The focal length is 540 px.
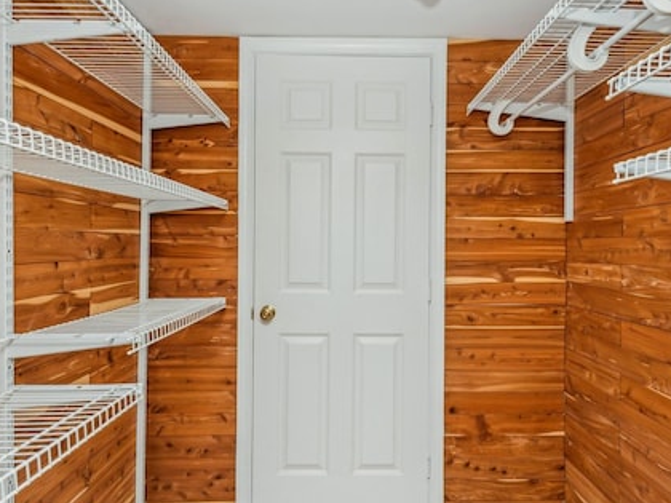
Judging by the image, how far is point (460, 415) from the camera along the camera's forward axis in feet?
7.64

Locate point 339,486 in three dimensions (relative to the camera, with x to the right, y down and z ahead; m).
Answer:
(0.02, 1.02, 2.35)

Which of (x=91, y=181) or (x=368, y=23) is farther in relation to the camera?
(x=368, y=23)

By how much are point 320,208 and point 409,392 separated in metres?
0.89

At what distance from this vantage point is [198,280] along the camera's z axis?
2.35m

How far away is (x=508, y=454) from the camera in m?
2.33

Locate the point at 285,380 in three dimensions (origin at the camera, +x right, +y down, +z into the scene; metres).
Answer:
(-0.22, 0.56, 2.36)

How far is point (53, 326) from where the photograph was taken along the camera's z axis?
165cm

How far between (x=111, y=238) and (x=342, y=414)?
1.19m

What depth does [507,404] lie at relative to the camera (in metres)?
2.33

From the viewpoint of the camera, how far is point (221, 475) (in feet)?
7.65

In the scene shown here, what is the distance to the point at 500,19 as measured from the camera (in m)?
2.13

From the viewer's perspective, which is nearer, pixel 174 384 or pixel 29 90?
pixel 29 90

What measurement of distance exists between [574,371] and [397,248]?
0.90 meters

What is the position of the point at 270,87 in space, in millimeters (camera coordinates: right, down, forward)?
(-276, -708, 2365)

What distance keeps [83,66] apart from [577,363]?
7.02 ft

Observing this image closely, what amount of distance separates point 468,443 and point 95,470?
1.48 m

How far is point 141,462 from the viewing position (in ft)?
7.53

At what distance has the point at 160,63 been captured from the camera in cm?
165

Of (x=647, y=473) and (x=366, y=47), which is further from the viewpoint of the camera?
(x=366, y=47)

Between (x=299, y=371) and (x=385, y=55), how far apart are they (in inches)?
55.7
